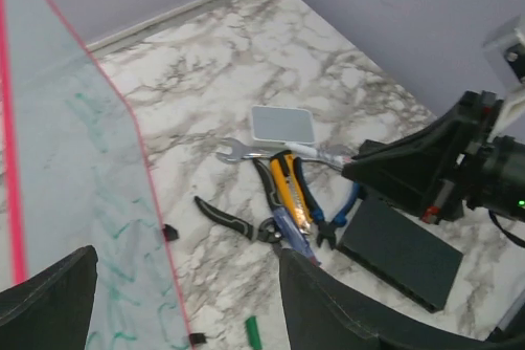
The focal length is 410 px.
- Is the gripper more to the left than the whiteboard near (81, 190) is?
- no
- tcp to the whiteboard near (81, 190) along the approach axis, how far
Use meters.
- 0.140 m
